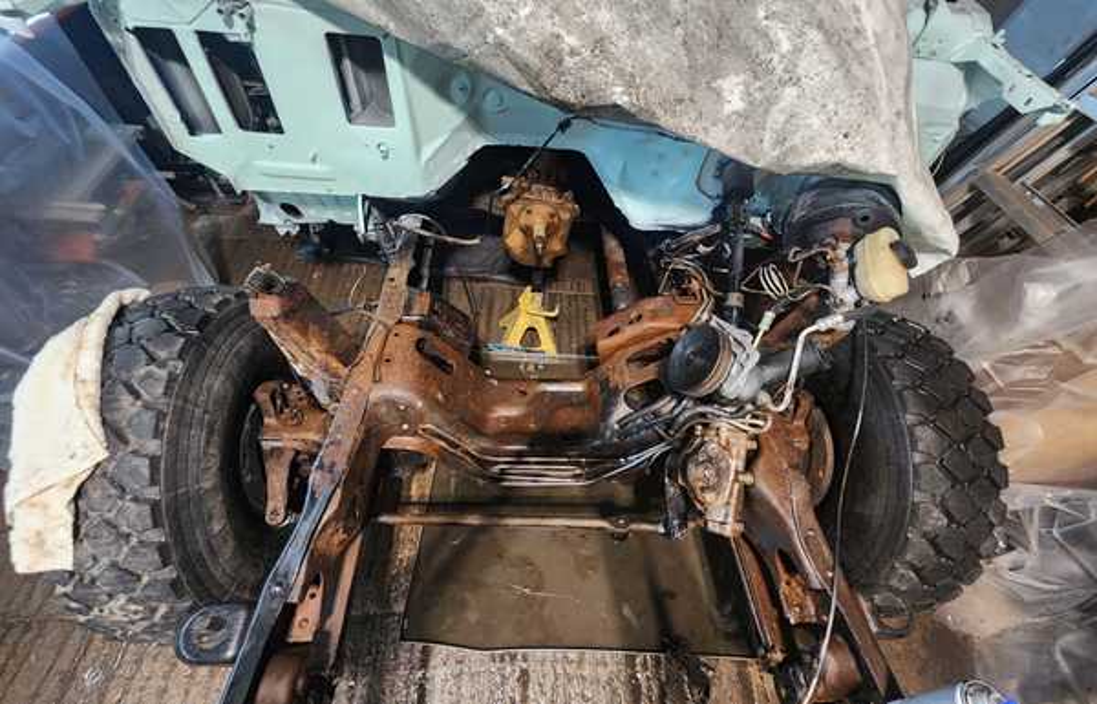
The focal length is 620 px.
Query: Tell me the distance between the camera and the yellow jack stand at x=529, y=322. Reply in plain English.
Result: Approximately 2.50 meters.
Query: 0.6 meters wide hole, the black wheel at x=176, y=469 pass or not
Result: Yes.
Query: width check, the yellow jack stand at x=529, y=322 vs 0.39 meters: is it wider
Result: No.
